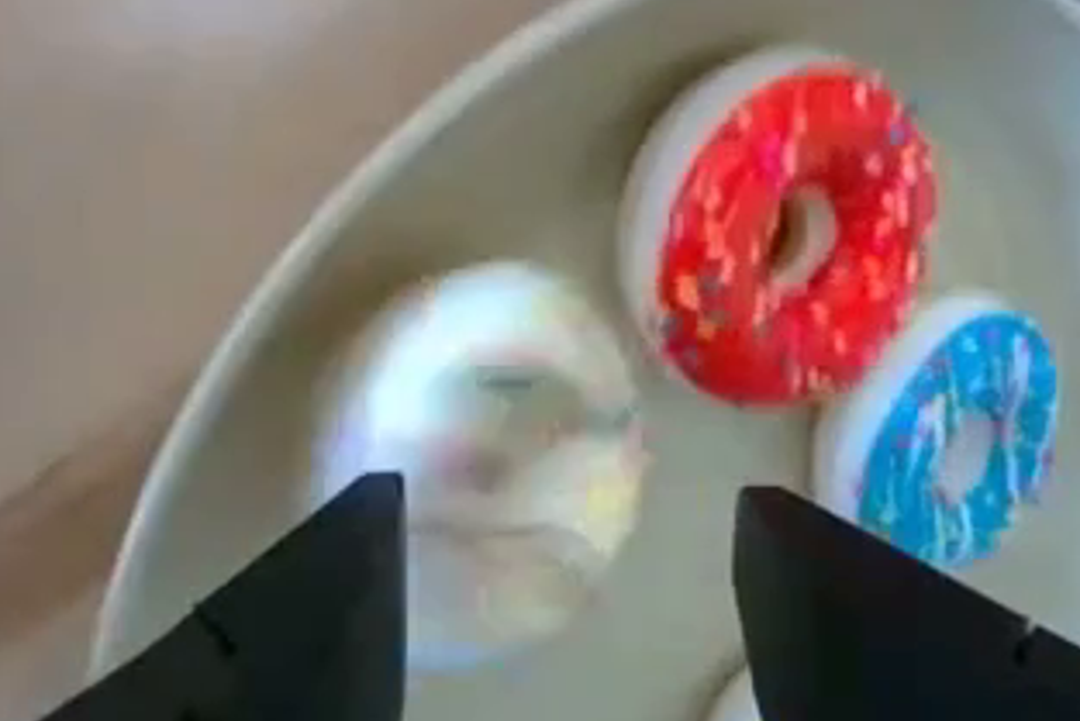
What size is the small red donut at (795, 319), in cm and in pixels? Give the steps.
Actual size ≈ 4.5 cm
Edge pixels: (778, 50), (778, 401)
Apparent size = 401 - 50 = 351 px
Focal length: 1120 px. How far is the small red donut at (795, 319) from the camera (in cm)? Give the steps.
Depth = focal length * actual size / apparent size = 1120 * 4.5 / 351 = 14.4 cm
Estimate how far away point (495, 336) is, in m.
0.12
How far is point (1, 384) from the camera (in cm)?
11.2
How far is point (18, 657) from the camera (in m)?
0.12
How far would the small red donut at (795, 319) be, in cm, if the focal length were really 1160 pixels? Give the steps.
Depth = focal length * actual size / apparent size = 1160 * 4.5 / 351 = 14.9 cm
